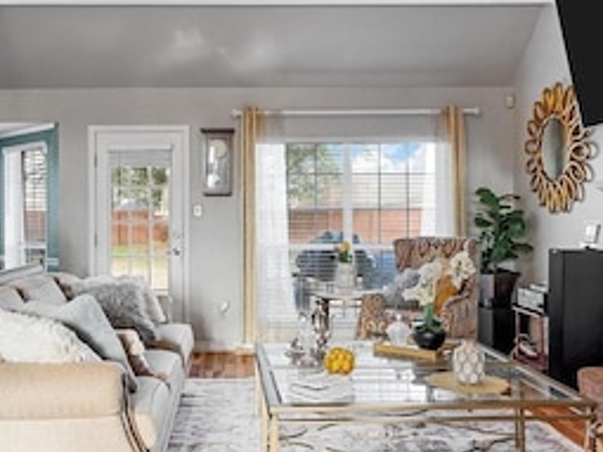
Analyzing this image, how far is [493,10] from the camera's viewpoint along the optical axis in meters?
6.48

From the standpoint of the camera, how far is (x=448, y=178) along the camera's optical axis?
23.1 feet

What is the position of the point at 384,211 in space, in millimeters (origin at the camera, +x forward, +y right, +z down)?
(7100, 738, -132)

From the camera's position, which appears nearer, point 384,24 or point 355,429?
point 355,429

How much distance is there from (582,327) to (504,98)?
2739 mm

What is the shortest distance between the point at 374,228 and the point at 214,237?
147 cm

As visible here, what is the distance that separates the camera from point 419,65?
22.6 ft

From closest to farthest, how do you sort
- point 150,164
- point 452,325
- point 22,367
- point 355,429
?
point 22,367
point 355,429
point 452,325
point 150,164

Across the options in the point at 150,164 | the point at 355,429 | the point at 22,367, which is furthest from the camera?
the point at 150,164

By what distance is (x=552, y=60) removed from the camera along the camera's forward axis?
632 cm

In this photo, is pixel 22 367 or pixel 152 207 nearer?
pixel 22 367

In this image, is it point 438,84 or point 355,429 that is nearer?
point 355,429

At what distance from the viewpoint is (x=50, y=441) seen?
102 inches

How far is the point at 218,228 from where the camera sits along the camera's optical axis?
6.92m

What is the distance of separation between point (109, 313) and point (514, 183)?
4149 millimetres

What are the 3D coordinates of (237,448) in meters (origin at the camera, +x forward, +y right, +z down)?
(3.91, -0.33, 1.12)

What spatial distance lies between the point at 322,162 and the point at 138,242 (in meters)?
1.84

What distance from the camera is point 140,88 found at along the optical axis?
6860mm

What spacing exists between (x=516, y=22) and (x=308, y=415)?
4708 millimetres

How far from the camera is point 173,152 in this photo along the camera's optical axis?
6.91 meters

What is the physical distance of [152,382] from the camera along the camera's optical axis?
339 centimetres

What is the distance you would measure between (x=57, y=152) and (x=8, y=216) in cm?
181

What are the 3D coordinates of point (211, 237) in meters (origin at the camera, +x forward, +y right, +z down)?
(6.92, -0.82, 0.10)
